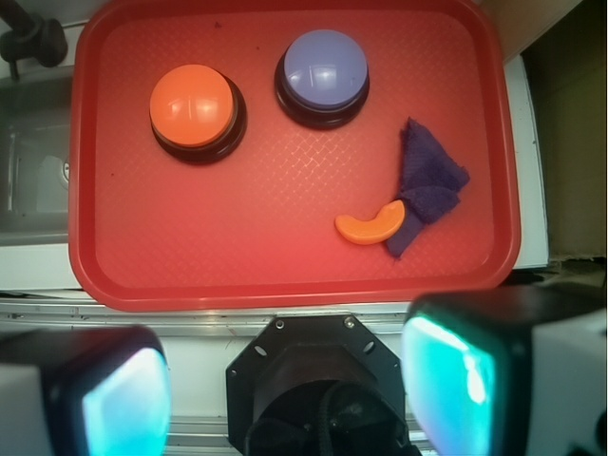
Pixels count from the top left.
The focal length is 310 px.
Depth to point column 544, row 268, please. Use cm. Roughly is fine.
30 cm.

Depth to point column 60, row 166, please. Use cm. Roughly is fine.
29 cm.

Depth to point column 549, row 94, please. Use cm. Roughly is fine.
30 cm.

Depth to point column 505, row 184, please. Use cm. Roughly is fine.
28 cm.

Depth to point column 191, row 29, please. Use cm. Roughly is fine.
29 cm.

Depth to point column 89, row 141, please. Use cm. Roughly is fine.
28 cm.

